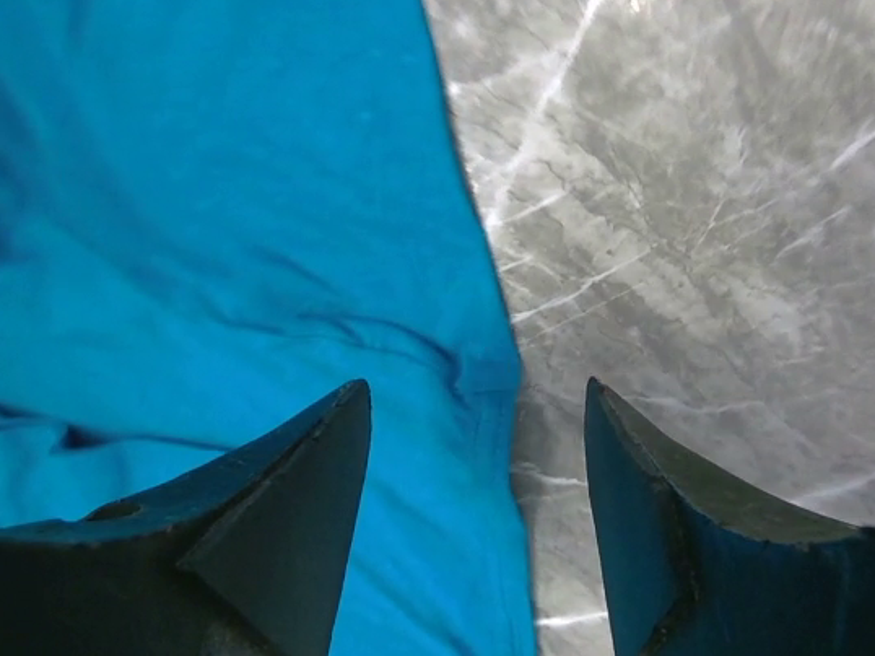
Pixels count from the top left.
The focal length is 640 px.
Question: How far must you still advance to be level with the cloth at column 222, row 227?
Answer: The cloth at column 222, row 227 is 0.060 m ahead.

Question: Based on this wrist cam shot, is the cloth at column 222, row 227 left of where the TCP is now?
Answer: Yes

